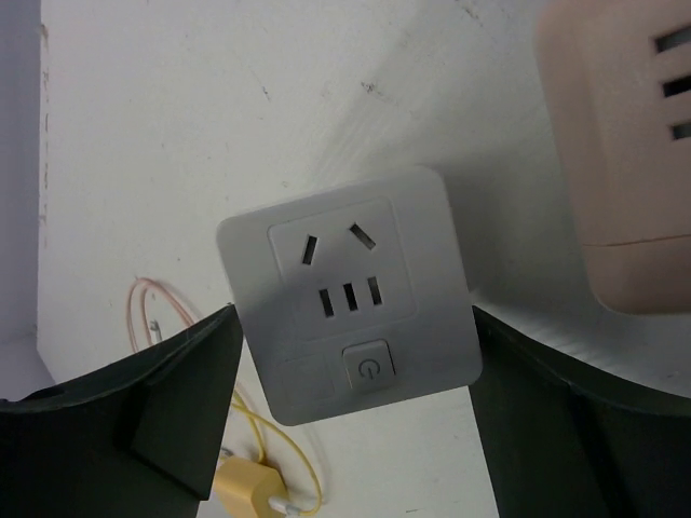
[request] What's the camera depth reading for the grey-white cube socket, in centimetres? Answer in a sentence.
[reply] The grey-white cube socket sits 10.7 centimetres from the camera.
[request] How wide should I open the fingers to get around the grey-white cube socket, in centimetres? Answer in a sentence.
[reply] A gripper closing on the grey-white cube socket needs an opening of about 5.8 centimetres.
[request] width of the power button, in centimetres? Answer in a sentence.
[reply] The real-world width of the power button is close to 1.2 centimetres.
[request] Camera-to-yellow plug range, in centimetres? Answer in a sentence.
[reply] The camera is separated from the yellow plug by 28.3 centimetres.
